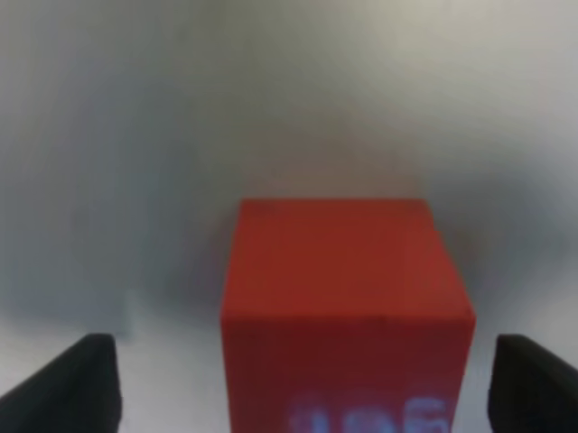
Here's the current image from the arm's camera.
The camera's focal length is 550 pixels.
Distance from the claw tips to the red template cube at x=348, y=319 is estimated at 3.1 cm.
